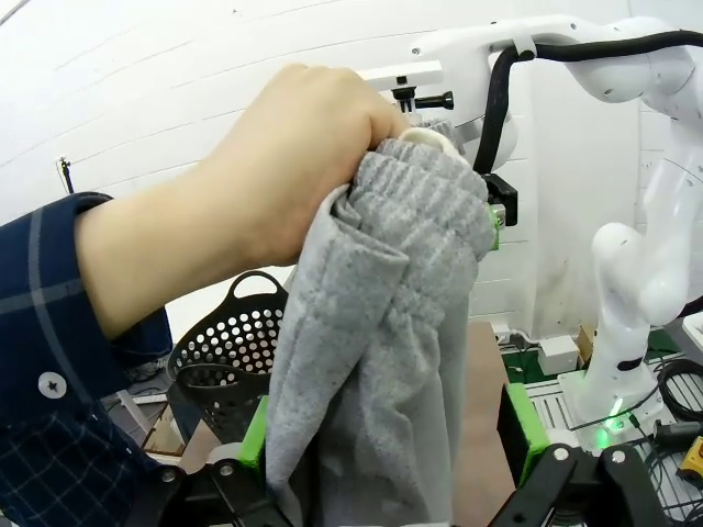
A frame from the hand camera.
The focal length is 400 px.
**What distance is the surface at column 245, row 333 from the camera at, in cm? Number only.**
70

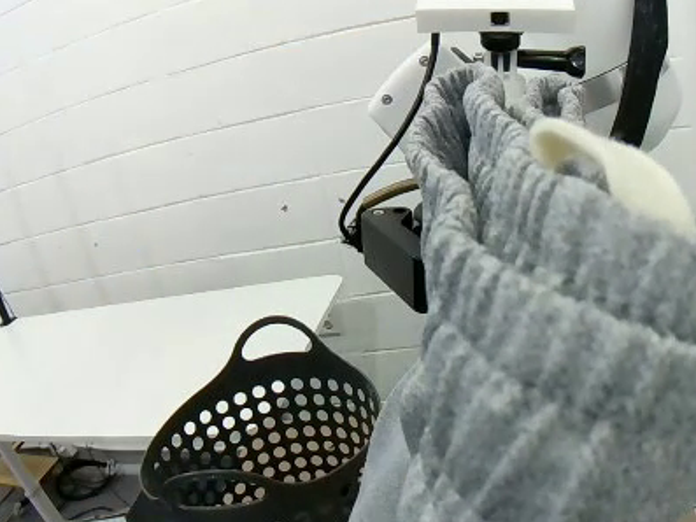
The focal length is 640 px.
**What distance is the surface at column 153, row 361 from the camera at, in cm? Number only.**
122

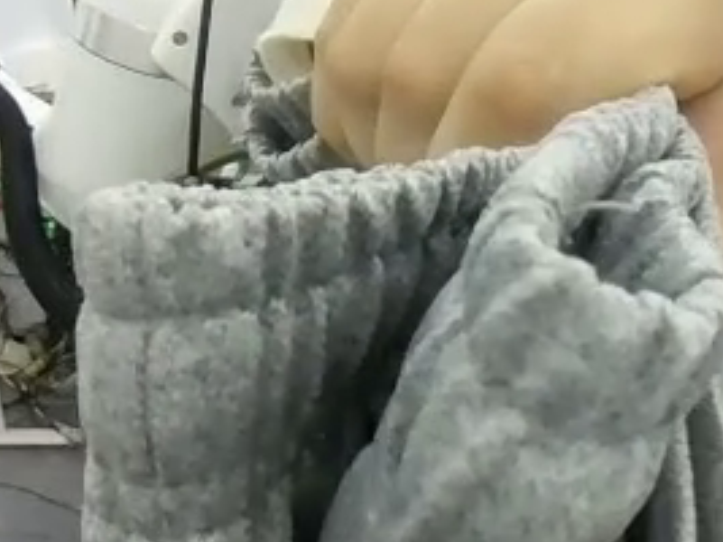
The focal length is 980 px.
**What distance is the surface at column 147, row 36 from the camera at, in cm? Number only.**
41

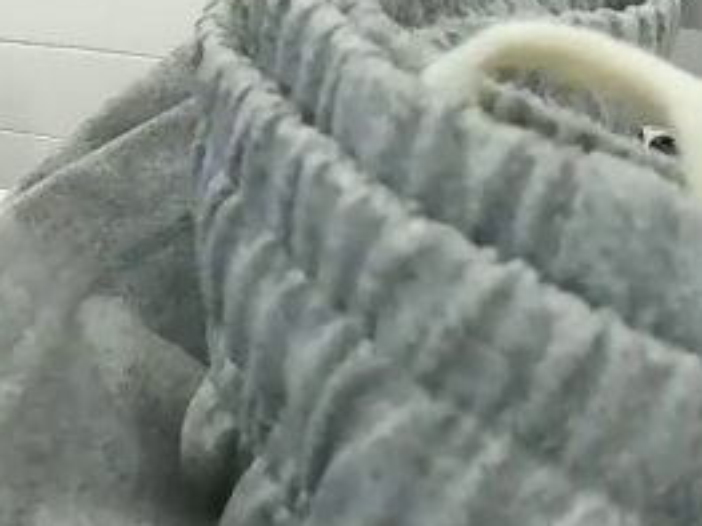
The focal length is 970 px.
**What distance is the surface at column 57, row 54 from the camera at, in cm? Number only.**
168

